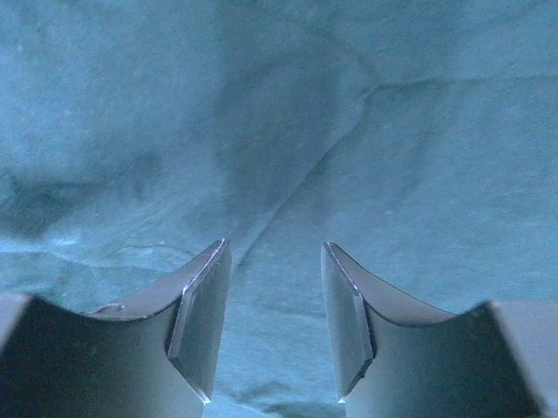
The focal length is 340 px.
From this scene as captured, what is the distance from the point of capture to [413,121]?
153 millimetres

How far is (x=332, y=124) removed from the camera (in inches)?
6.32

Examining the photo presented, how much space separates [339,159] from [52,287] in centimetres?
23.1

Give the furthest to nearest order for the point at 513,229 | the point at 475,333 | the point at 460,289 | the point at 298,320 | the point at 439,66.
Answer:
the point at 298,320
the point at 460,289
the point at 513,229
the point at 439,66
the point at 475,333

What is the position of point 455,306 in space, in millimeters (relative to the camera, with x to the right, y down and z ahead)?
(101, 57, 195)

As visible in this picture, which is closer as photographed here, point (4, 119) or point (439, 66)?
point (439, 66)

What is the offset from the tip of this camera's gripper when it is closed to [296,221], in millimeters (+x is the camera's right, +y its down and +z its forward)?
(11, -11, 38)

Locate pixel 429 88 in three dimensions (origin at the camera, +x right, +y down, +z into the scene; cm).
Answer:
(6.4, -5.2, 14.6)

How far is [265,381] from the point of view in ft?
0.843

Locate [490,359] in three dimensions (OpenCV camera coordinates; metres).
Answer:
(0.023, 0.016, 0.037)

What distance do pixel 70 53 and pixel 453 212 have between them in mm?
206

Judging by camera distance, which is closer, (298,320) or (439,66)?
(439,66)

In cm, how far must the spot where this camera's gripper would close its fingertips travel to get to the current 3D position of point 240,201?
4.9

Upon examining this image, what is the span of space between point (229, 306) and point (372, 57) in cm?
17.0

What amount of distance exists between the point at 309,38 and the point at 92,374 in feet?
0.467

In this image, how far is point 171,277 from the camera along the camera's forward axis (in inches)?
3.93

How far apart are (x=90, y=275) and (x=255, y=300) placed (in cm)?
11.9

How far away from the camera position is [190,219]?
0.655ft

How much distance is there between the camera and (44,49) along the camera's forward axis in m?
0.168

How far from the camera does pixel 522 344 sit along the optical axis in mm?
32

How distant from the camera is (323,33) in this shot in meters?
0.144

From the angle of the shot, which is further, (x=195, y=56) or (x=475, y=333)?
(x=195, y=56)

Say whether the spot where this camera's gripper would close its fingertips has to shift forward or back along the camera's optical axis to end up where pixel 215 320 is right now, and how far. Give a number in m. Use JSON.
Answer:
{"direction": "back", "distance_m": 0.030}

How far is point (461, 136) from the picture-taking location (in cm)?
15.2

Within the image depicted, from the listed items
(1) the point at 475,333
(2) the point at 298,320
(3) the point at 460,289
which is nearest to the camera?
(1) the point at 475,333

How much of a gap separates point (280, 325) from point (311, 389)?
6.6cm

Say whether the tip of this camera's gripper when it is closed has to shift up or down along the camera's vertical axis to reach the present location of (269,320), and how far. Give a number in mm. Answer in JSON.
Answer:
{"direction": "down", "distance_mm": 57}
